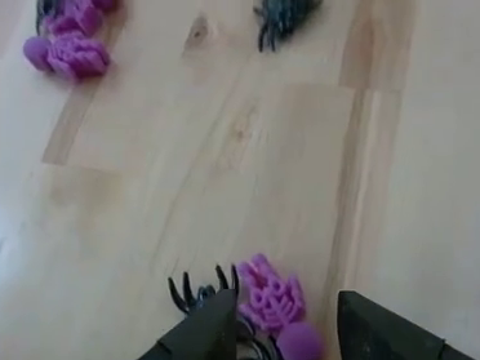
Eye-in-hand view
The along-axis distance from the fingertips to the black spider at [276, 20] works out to 0.083 metres.
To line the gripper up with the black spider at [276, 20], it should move 0.000 metres left and 0.079 metres up.
